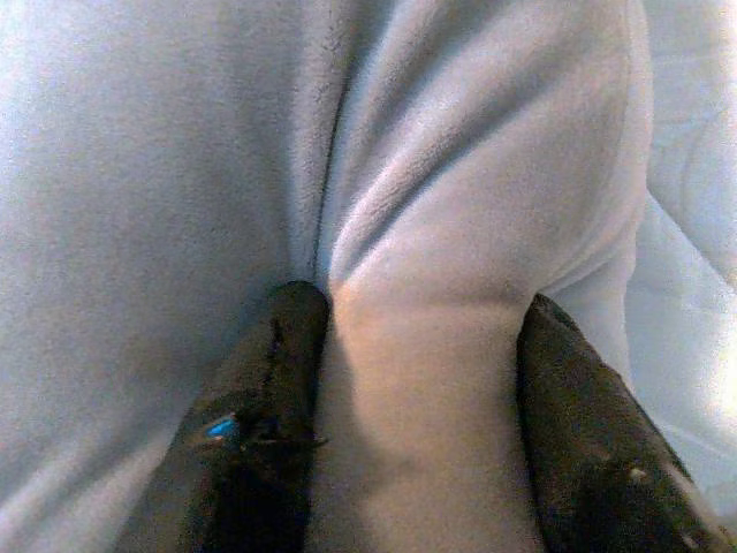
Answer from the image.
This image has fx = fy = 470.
### Judging by depth only, is the surface at column 265, row 197 nearer to the viewer than the surface at column 514, row 530? Reply YES or NO.
NO

### What's the distance to the surface at column 219, row 285 from the camera position? (in centimeters)
9

### distance from camera to the surface at column 412, row 248? (in centimeters)
8

### What is the depth value of the surface at column 306, row 177? (in centimeters)
9

